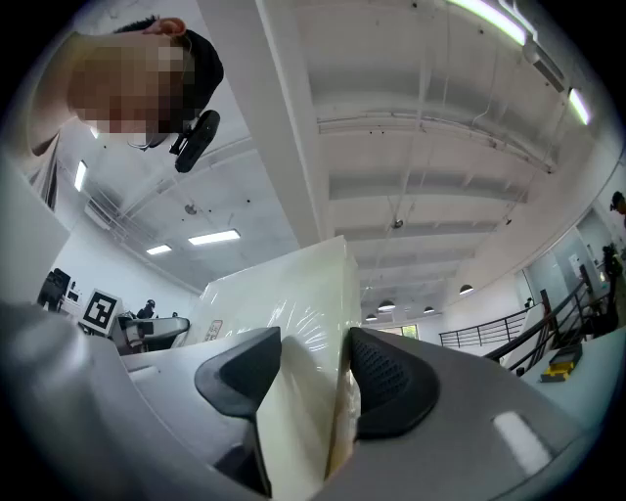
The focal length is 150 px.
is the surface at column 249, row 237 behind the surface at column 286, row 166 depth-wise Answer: yes
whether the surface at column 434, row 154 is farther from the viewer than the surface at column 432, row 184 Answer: no
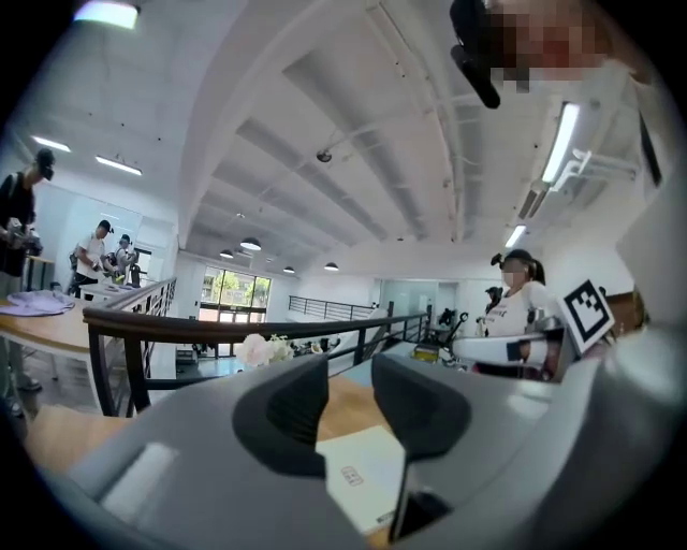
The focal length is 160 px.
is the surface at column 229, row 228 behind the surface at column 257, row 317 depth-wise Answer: no
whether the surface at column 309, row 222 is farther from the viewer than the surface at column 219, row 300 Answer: no
